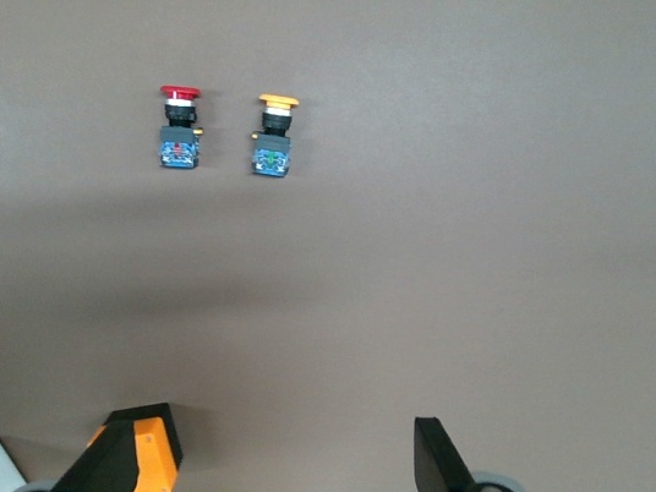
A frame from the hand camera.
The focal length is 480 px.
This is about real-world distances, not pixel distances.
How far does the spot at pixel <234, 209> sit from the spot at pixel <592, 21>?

405 mm.

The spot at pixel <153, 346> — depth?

526 mm.

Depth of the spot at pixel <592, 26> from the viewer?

481 mm.

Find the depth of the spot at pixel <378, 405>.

556 mm.

